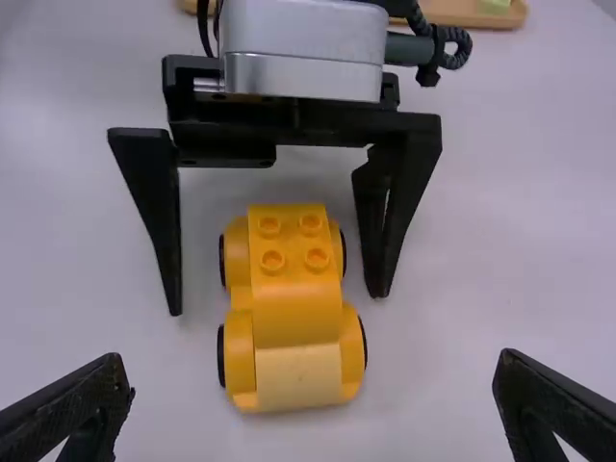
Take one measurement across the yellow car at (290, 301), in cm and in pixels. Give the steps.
True span ≈ 8.5 cm
Edges: (288, 204), (294, 409)
Span in pixels = √((294 - 288)² + (409 - 204)²) = 205 px
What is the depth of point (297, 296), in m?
0.140
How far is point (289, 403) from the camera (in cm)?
14.3
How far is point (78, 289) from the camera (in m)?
0.191
